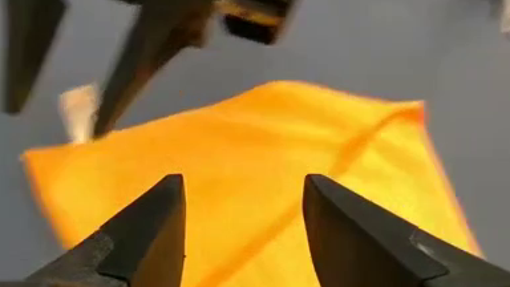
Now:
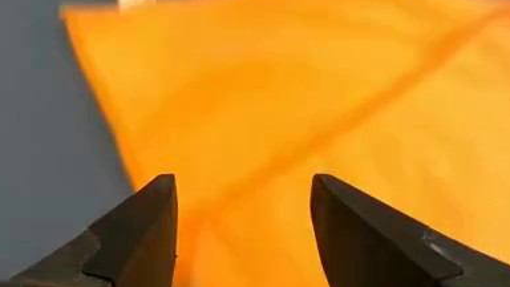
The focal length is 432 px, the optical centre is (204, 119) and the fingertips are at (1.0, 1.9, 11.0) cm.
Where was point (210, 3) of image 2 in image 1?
[155, 126]
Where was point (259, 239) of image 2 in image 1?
out of view
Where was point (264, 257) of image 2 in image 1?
out of view
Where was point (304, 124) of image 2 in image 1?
[238, 233]
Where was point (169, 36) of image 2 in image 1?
[118, 160]
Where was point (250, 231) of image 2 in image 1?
out of view
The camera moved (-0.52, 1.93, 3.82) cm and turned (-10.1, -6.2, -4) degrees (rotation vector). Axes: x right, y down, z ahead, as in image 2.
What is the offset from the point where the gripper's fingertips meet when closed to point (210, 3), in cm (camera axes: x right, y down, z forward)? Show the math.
Same point in image 1: (155, 126)
Lens distortion: small
Without the rotation = (155, 126) rotated by (10.1, 6.2, 4) degrees = (204, 48)
Disparity in y = 48 - 3 = 45 px
Pixels from centre = 48 - 119 = -71 px
Depth = (focal length · move down - pixels from centre · move ahead) / disparity = (432 · 1.93 - (-71) · 3.82) / 45 = (833.76 - (-271.22)) / 45 = 1104.98 / 45 = 24.6 cm
Right of the camera = (x - centre x) · depth / focal length = (210 - 204) · 24.6 / 432 = 0.3 cm
Down from the camera = (y - centre y) · depth / focal length = (3 - 119) · 24.6 / 432 = -6.6 cm
From the fingertips = (right, down, depth) - fingertips = (0.3, -6.6, 24.6) - (1.0, 1.9, 11.0) = (-0.7, -8.5, 13.6) cm
Between the fingers? no
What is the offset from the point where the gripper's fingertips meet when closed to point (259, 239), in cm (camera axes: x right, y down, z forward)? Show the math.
Same point in image 1: out of view, so can't triangulate
Depth ≈ 15.8 cm
Right of the camera = (x - centre x) · depth / focal length = (259 - 204) · 15.8 / 432 = 2.0 cm
Down from the camera = (y - centre y) · depth / focal length = (239 - 119) · 15.8 / 432 = 4.4 cm
From the fingertips = (right, down, depth) - fingertips = (2.0, 4.4, 15.8) - (1.0, 1.9, 11.0) = (1.0, 2.5, 4.8) cm
Between the fingers? no
